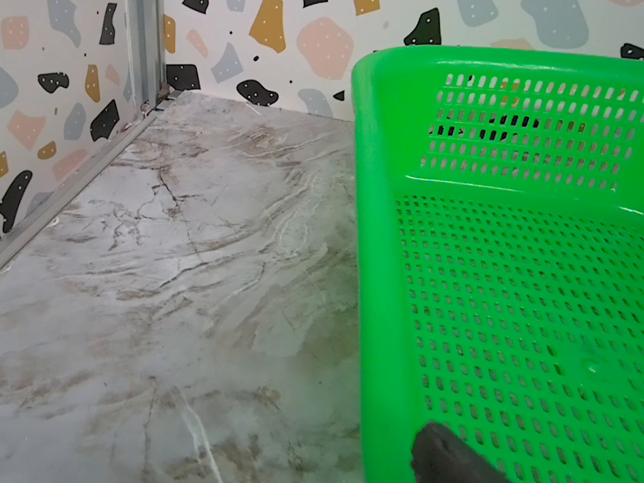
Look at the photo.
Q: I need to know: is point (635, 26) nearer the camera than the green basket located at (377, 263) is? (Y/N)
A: N
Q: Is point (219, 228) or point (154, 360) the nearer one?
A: It looks like point (154, 360) is nearer.
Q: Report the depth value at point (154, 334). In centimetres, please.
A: Close to 25.6 cm.
